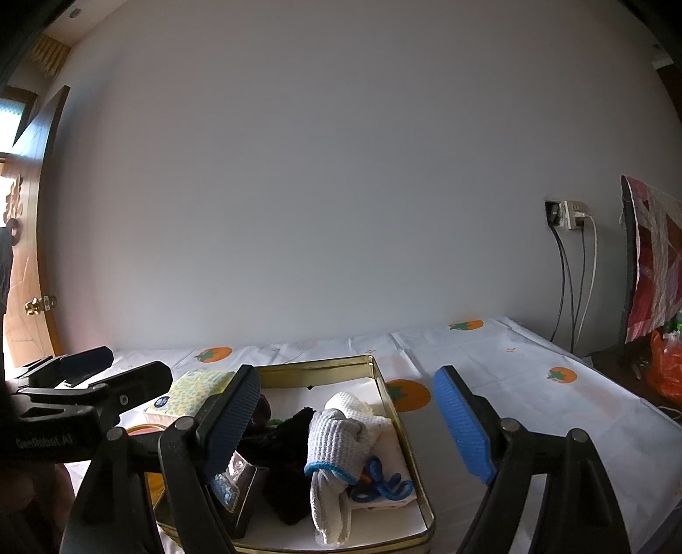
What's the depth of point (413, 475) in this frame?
It's roughly 15.5 cm from the lens.

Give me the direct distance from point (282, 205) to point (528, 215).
The distance is about 63.0 cm.

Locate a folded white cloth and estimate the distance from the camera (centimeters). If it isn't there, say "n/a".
(377, 425), 21.7 cm

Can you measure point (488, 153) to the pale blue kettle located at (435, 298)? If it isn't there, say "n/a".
n/a

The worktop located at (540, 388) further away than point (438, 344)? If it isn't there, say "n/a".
no

